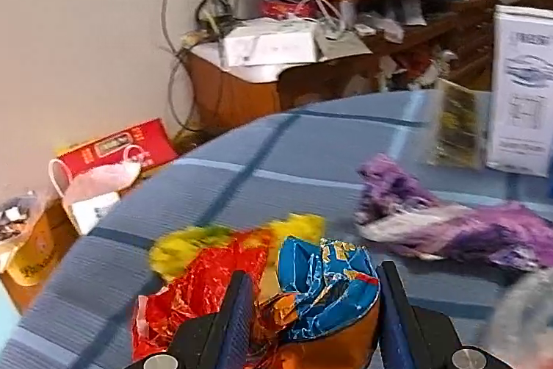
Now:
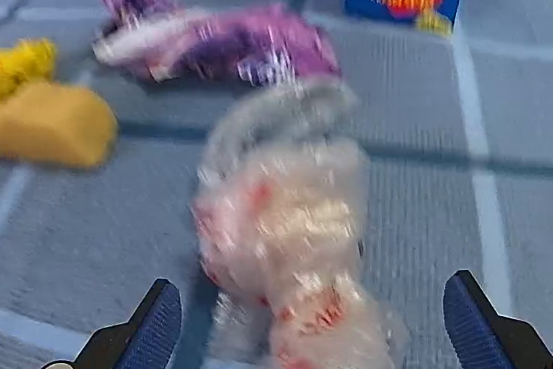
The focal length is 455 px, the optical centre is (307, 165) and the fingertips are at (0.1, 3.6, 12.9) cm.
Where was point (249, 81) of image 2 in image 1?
[501, 268]
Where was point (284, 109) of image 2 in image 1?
[540, 296]
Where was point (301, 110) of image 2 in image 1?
[547, 294]
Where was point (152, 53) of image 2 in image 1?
[418, 238]
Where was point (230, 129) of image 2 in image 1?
[510, 314]
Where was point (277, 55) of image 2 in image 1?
[528, 250]
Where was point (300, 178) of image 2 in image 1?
out of view
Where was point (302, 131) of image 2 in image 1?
[550, 311]
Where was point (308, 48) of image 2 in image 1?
[547, 243]
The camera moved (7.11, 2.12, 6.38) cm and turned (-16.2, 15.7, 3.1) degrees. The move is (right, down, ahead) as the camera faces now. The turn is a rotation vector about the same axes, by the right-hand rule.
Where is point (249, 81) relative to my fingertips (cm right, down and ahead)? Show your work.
Match in image 1: (501, 268)
Lens distortion: too large to triangulate
Estimated depth ≈ 21.8 cm
Right of the camera = (x − centre x) × depth / focal length = (249 − 307) × 21.8 / 455 = -2.8 cm
Down from the camera = (y − centre y) × depth / focal length = (81 − 165) × 21.8 / 455 = -4.0 cm
Offset = (right, down, depth) − fingertips = (-2.8, -4.0, 21.8) − (0.1, 3.6, 12.9) = (-2.9, -7.6, 8.9) cm
If I closed now, would that point be between the fingertips? no
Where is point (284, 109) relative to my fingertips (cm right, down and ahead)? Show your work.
Match in image 1: (540, 296)
Lens distortion: too large to triangulate
Estimated depth ≈ 18.4 cm
Right of the camera = (x − centre x) × depth / focal length = (284 − 307) × 18.4 / 455 = -0.9 cm
Down from the camera = (y − centre y) × depth / focal length = (109 − 165) × 18.4 / 455 = -2.3 cm
Offset = (right, down, depth) − fingertips = (-0.9, -2.3, 18.4) − (0.1, 3.6, 12.9) = (-1.0, -5.9, 5.5) cm
If I closed now, would that point be between the fingertips? no
